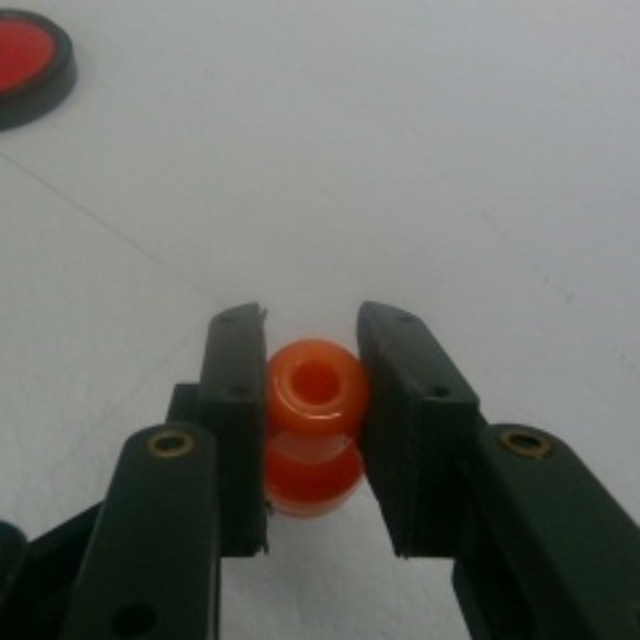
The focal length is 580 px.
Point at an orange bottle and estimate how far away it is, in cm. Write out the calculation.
Pixel: (318, 380)
Opposite edges: (313, 516), (318, 340)
Size in the image = √((318 − 313)² + (516 − 340)²) = 176 px
Physical size ≈ 3.0 cm
Depth = focal length × physical size / size in the image = 580 × 3.0 / 176 = 9.9 cm
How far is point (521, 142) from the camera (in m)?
0.220
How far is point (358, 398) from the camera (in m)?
0.091
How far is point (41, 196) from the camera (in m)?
0.206
